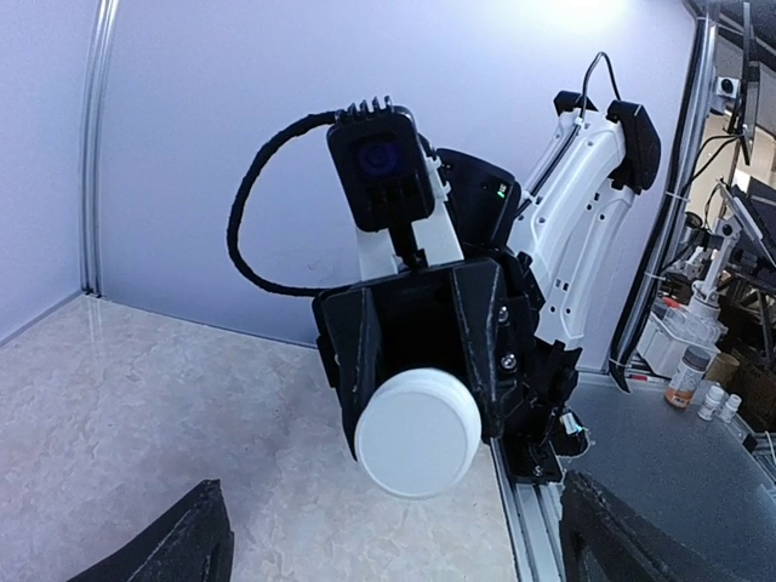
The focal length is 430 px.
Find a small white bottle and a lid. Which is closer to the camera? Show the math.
Small white bottle: at (715, 394), depth ≈ 61.2 cm
Lid: at (418, 429), depth ≈ 9.7 cm
Depths: 9.7 < 61.2
Answer: lid
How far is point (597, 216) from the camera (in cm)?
41.7
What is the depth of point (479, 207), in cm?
26.8
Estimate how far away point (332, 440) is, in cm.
46.7
